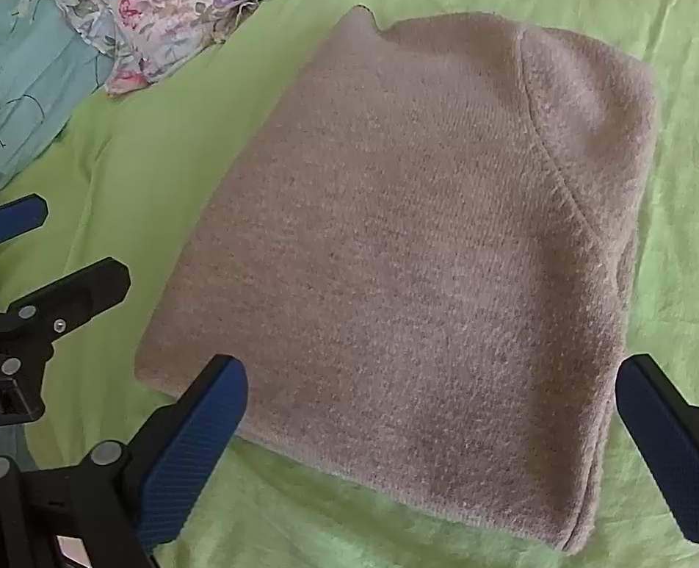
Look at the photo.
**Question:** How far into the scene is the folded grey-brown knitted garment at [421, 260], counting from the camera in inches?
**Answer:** 7.0 inches

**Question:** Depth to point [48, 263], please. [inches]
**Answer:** 14.3 inches

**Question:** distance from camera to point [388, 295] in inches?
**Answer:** 7.1 inches

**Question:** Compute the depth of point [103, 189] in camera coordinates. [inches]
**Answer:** 15.5 inches

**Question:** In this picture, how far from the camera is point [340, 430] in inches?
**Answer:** 6.7 inches

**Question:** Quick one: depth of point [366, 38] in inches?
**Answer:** 10.6 inches

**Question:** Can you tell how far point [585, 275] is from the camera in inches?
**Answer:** 5.7 inches

